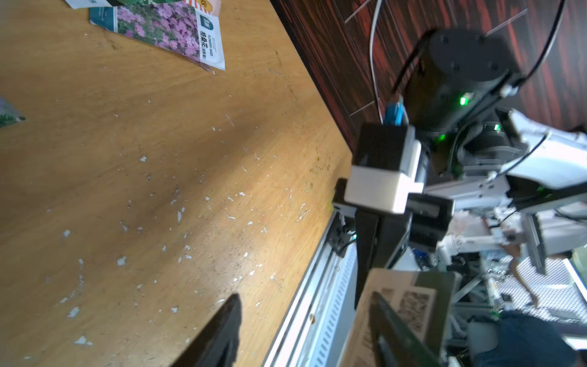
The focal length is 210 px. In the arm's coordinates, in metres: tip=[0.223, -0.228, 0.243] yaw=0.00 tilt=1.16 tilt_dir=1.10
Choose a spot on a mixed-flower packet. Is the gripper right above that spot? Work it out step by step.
Mixed-flower packet: pixel (180, 27)
Where the gripper would land: (154, 303)
Offset right in the picture ≈ -0.080 m (measured parallel to the ground, though from here the point appears right of the landing spot)
Offset up in the picture ≈ 0.382 m
Picture right, in the arm's axes = (cos(yaw), sin(yaw)) = (cos(0.00), sin(0.00)) = (1.000, 0.000)
Picture up, in the arm's axes = (-sin(yaw), cos(yaw)) = (0.000, 1.000)
Move = offset right × picture right + offset up × picture up = -0.080 × (1.000, 0.000) + 0.382 × (0.000, 1.000) = (-0.080, 0.382) m
Target = tip + move = (0.223, -0.228) + (-0.080, 0.382) = (0.143, 0.154) m
Length of the move = √((-0.080)² + 0.382²) = 0.390 m
Lined up (within 0.02 m)? 0.390 ≥ 0.02, so no
